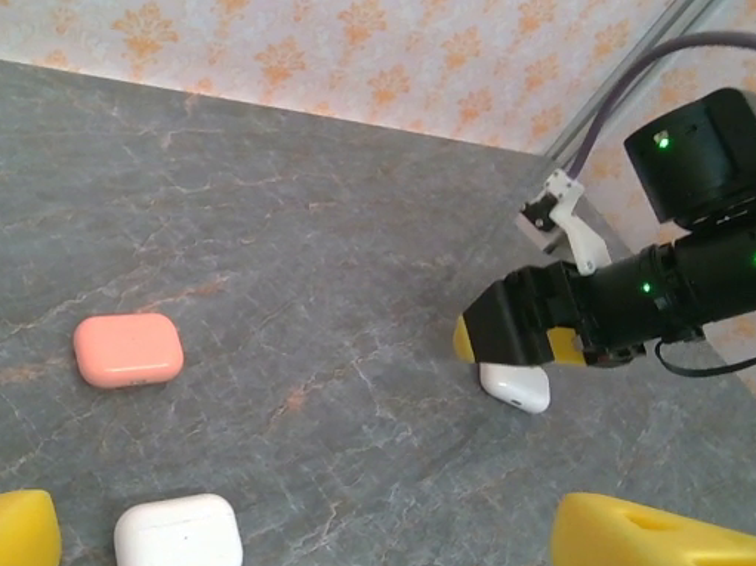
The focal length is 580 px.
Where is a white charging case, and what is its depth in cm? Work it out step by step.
Location: (178, 547)
Endpoints: (117, 559), (239, 535)
Size in the image = sqrt((239 - 117)^2 + (559 - 535)^2) = 124 px
True size: about 5.8 cm
Depth = focal length * true size / size in the image = 580 * 5.8 / 124 = 27.1 cm
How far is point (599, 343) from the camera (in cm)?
37.3
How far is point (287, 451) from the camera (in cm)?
35.1
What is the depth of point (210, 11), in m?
0.537
